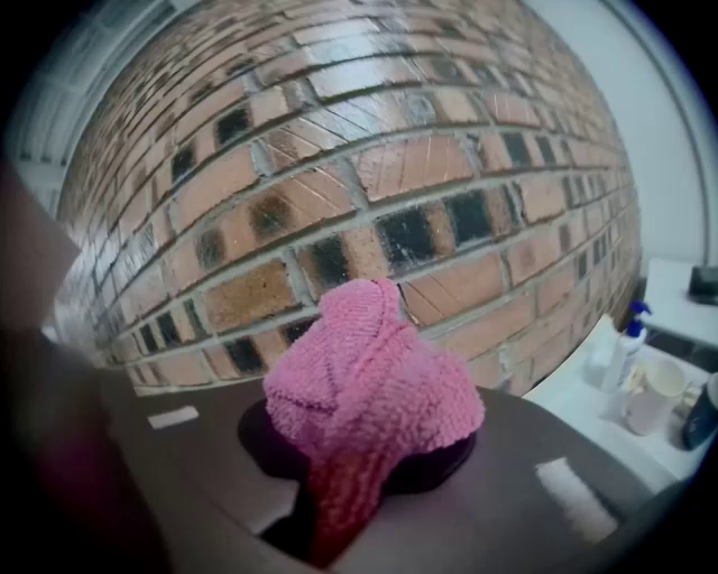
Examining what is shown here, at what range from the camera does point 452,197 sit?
13.0 centimetres

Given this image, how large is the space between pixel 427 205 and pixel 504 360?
20.9 cm

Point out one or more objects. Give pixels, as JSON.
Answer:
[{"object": "pink cloth", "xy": [377, 380]}]

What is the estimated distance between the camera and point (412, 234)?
136 mm

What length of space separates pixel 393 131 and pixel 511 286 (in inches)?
7.62

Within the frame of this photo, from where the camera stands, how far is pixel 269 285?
5.49 inches

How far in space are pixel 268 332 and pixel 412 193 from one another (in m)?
0.180

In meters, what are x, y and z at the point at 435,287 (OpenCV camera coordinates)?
(0.069, 0.004, 0.144)

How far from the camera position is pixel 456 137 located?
119mm

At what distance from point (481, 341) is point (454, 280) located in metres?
0.082

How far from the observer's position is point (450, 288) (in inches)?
5.71

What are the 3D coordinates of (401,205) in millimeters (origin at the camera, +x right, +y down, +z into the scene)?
(35, -65, 131)

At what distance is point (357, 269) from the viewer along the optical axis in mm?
139

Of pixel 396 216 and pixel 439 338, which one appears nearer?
pixel 396 216

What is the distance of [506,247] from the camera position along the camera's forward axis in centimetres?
13.9

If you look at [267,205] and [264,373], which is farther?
[264,373]

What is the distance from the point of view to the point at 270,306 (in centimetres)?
14.3

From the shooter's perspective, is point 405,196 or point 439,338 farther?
point 439,338
